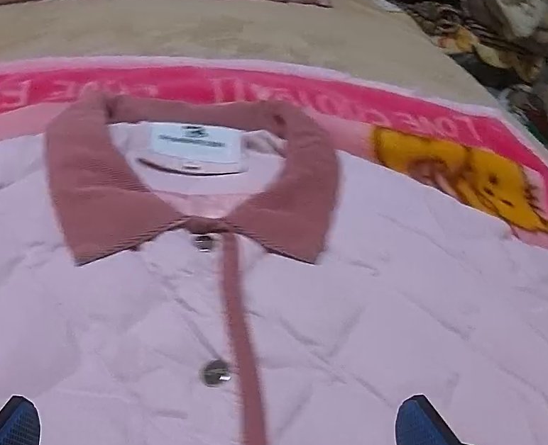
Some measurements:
dist the spot at pixel column 249, row 365 to the spot at pixel column 370, row 288?
1: 10 centimetres
2: 3 centimetres
3: 7 centimetres
4: 5 centimetres

1

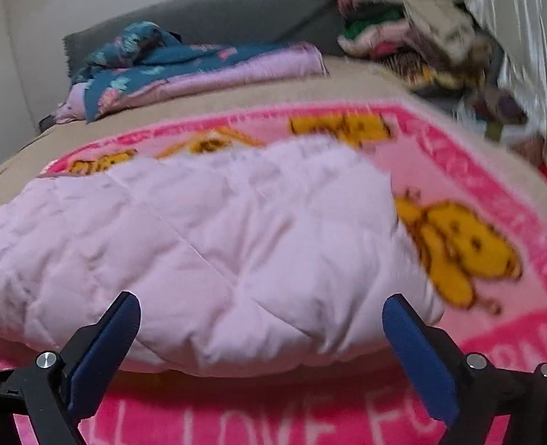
dist the spot at pixel column 385, row 243 to the spot at pixel column 200, row 335?
1: 6 centimetres
2: 3 centimetres
3: 12 centimetres

3

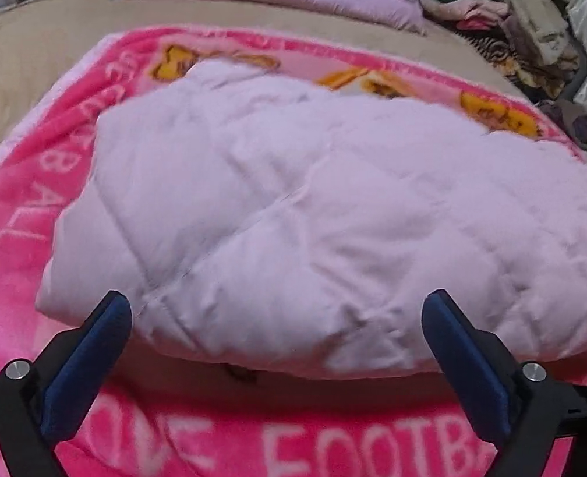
dist the spot at pixel column 197, row 442 to the spot at pixel column 200, row 93?
1: 24 centimetres
2: 47 centimetres

1

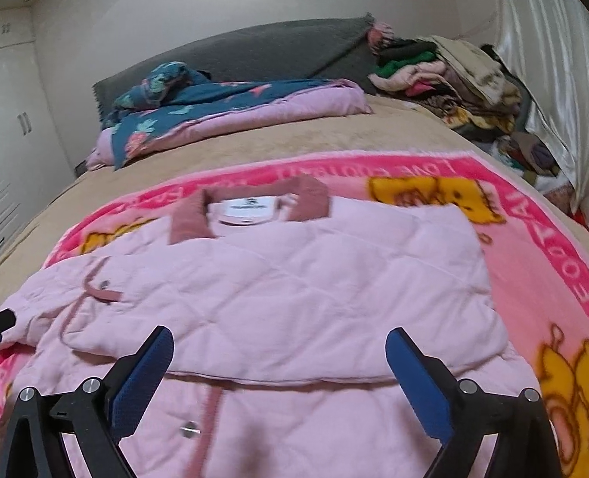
dist the spot at pixel column 255, row 229 to the spot at pixel column 358, row 245?
1: 24 centimetres
2: 11 centimetres
3: 52 centimetres

2

